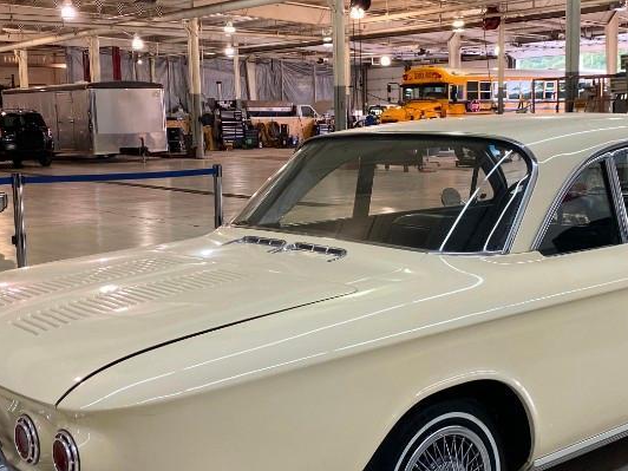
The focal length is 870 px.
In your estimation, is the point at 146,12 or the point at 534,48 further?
the point at 534,48

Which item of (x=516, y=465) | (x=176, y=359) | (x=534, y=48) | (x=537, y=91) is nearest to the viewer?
(x=176, y=359)

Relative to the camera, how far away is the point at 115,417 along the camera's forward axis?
6.88ft

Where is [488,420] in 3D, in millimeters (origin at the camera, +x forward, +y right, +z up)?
(2760, 564, -600)

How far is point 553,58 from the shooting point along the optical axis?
47.5 m

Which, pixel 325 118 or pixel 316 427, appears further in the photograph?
pixel 325 118

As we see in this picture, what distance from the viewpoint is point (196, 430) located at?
2153 mm

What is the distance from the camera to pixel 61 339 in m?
2.42

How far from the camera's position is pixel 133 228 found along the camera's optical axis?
39.0 ft

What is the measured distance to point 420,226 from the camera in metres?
3.17

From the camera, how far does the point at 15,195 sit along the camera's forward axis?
23.7 ft

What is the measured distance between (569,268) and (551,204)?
24 cm

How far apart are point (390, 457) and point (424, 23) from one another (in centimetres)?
3081

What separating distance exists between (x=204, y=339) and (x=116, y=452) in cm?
35

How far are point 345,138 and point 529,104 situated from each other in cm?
2776

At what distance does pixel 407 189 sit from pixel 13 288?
1.75 metres

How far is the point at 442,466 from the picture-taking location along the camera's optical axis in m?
2.67

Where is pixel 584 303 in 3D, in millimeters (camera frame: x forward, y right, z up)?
(2882, 923, -233)

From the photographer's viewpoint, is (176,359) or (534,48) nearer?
(176,359)

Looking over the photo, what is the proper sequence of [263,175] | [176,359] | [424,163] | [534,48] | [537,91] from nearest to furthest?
[176,359] < [424,163] < [263,175] < [537,91] < [534,48]

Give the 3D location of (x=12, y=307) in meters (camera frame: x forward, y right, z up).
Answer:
(2.79, -0.93, -0.22)

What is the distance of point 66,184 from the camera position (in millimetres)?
21261

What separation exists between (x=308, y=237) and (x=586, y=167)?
108cm
